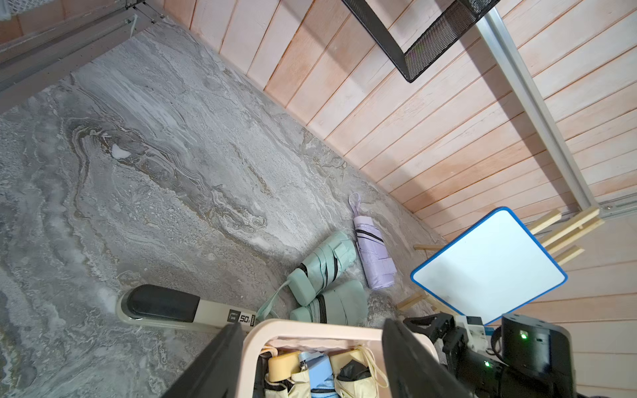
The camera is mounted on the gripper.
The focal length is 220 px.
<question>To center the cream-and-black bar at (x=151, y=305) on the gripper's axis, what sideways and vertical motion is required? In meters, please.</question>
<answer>It's 0.158 meters to the left and 0.094 meters down in the gripper's frame.</answer>
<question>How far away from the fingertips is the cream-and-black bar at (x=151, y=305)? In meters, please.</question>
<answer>0.205 meters from the fingertips.</answer>
